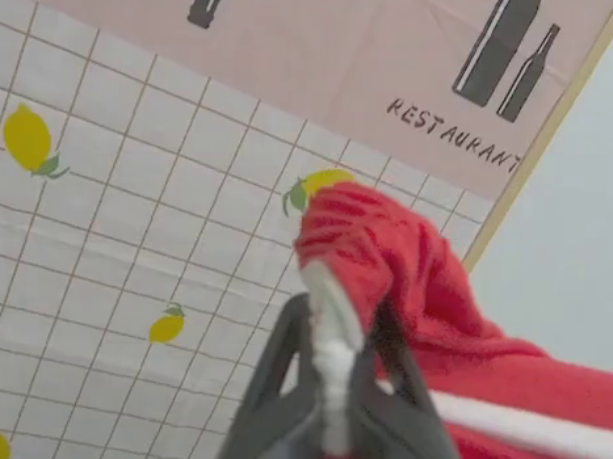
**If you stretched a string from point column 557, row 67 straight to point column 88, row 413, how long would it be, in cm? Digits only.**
63.3

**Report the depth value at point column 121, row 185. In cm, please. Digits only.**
61.8

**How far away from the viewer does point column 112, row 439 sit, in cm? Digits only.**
73.4

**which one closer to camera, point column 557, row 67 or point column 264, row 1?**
point column 264, row 1

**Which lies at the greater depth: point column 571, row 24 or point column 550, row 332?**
point column 550, row 332

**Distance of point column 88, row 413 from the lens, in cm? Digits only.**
71.1

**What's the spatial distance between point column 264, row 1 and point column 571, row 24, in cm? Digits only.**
32.4

